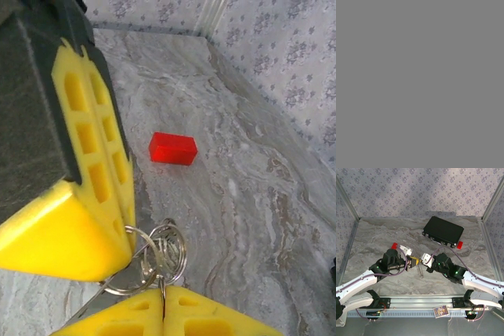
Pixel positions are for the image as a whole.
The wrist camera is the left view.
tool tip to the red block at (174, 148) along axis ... 32 centimetres
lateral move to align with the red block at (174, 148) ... 2 centimetres right
